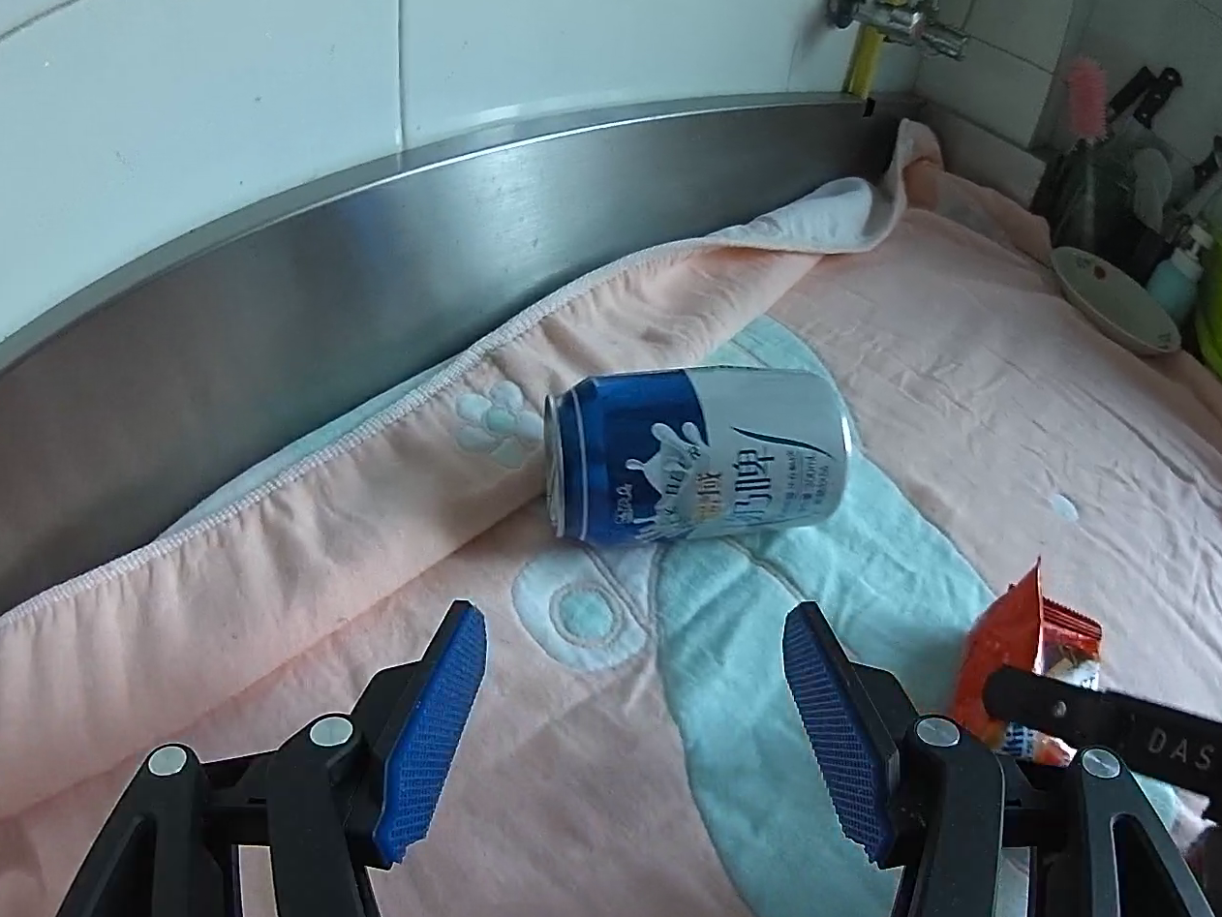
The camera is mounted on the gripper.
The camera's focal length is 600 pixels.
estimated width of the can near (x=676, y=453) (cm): 6
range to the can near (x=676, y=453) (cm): 20
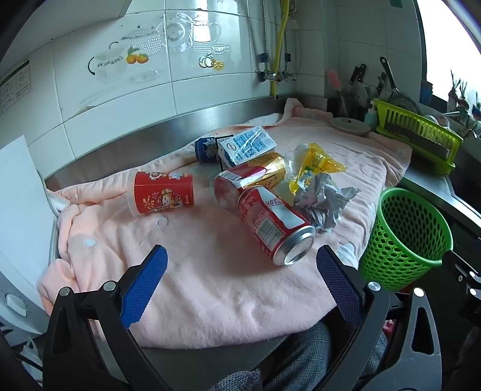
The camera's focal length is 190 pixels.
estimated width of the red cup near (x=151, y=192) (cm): 6
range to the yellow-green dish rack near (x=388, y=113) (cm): 48
